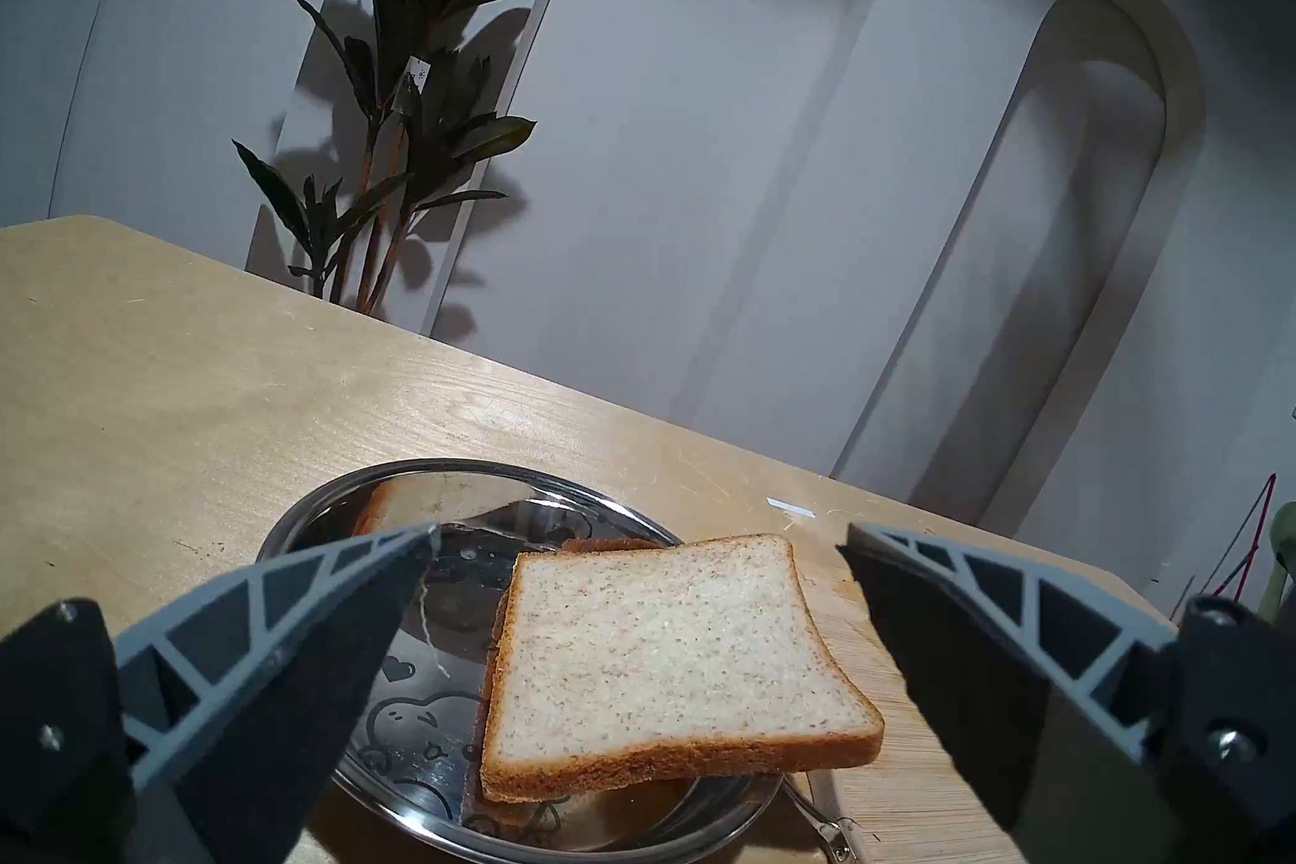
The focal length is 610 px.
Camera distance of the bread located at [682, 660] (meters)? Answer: Depth: 0.220 meters.
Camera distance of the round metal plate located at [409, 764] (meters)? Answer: Depth: 0.175 meters.
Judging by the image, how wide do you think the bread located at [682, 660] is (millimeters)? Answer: Around 125 millimeters, I'd say.
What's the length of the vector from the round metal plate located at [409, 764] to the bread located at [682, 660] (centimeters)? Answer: It comes to 9.9 centimeters.
